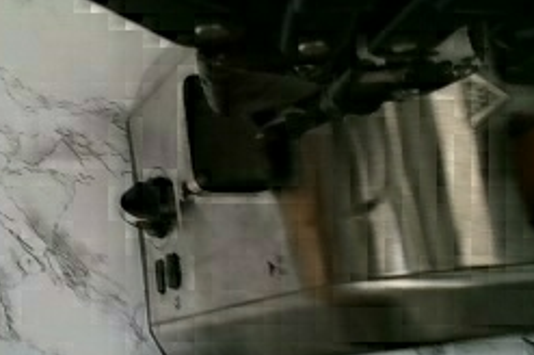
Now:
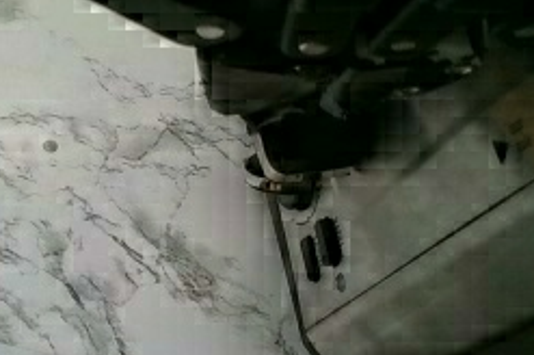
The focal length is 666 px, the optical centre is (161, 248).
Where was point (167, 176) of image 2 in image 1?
[59, 182]
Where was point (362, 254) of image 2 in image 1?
[193, 289]
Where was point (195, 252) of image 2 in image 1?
[75, 248]
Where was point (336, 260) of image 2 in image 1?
[176, 285]
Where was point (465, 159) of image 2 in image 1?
[256, 264]
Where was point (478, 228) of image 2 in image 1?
[257, 308]
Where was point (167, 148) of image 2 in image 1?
[61, 156]
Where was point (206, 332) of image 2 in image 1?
[77, 313]
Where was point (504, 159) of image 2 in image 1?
[274, 275]
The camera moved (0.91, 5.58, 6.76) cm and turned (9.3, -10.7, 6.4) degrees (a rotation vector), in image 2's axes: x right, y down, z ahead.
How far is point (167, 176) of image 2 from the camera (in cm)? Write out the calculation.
Same point in image 1: (59, 182)
Lens distortion: small
Without the rotation = (59, 182) rotated by (-9.3, 10.7, -6.4) degrees = (184, 295)
Parallax in y = 295 - 176 = 119 px
Pixels from centre = 295 - 248 = 47 px
Depth = (focal length * move down - pixels from centre * move ahead) / parallax = (666 * 5.58 - 47 * 6.76) / 119 = (3716.28 - 317.72) / 119 = 3398.56 / 119 = 28.6 cm
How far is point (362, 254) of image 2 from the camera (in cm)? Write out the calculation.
Same point in image 1: (193, 289)
Lens distortion: small
Without the rotation = (193, 289) rotated by (-9.3, 10.7, -6.4) degrees = (334, 391)
Parallax in y = 391 - 254 = 137 px
Pixels from centre = 391 - 248 = 143 px
Depth = (focal length * move down - pixels from centre * move ahead) / parallax = (666 * 5.58 - 143 * 6.76) / 137 = (3716.28 - 966.68) / 137 = 2749.6 / 137 = 20.1 cm
